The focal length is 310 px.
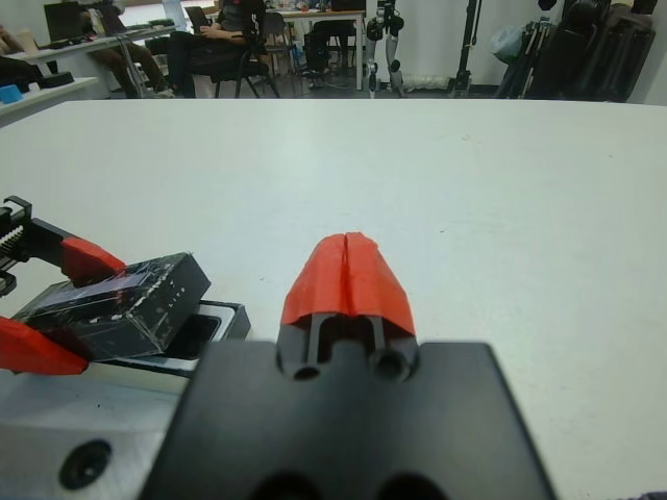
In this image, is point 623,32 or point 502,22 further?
point 502,22

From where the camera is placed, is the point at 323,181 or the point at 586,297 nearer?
the point at 586,297

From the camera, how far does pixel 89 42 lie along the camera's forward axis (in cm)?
237.7

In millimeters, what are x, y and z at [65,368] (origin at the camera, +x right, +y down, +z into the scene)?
(-128, 45, 140)

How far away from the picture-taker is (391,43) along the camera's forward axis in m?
2.727

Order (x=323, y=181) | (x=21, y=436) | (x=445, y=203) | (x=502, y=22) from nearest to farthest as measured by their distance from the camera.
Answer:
(x=21, y=436), (x=445, y=203), (x=323, y=181), (x=502, y=22)

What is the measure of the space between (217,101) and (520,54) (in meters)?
2.491

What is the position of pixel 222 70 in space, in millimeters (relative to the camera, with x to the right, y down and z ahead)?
(-988, -1627, 2525)

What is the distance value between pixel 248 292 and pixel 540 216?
0.251 metres

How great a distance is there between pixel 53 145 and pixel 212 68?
2539 mm

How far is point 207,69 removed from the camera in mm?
2490

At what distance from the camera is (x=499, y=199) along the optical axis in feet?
0.964

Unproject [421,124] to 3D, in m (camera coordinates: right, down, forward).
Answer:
(0.117, -0.217, 0.465)

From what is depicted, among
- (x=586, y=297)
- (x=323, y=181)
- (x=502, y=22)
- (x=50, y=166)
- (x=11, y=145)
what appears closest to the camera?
(x=586, y=297)

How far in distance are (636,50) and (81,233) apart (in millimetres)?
2640

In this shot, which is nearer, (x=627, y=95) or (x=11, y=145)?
(x=11, y=145)

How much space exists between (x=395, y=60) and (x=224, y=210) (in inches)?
122.47

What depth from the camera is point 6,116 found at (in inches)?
30.24

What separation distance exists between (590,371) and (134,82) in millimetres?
3899

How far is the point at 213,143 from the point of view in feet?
1.455

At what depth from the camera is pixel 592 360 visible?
0.165 m

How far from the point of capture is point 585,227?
255 millimetres

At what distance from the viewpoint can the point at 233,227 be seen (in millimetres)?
279
